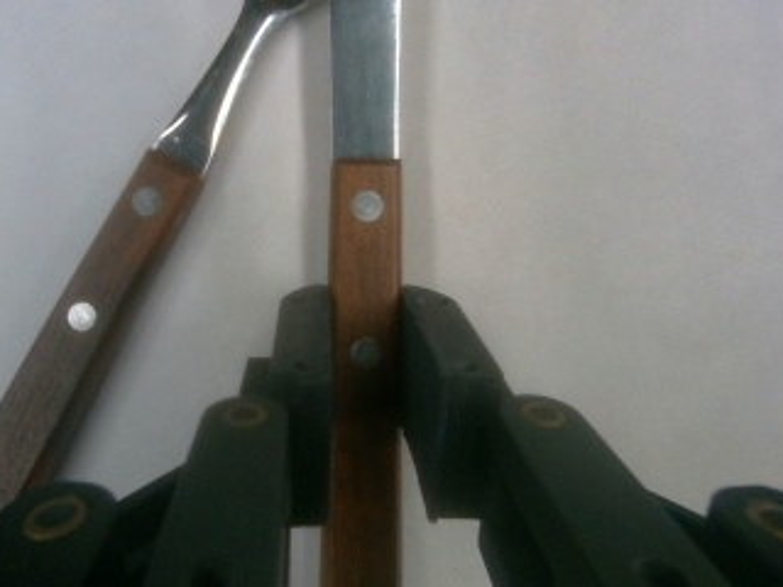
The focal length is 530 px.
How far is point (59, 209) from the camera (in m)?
0.12
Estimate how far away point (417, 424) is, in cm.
7.9
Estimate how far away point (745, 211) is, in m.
0.12
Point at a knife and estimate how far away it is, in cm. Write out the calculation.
Pixel: (365, 245)
Opposite edges: (328, 293), (399, 293)
Apparent span = 399 − 328 = 71 px
Real span ≈ 1.2 cm
Distance from the camera = focal length × real span ÷ apparent span = 530 × 1.2 ÷ 71 = 9.0 cm
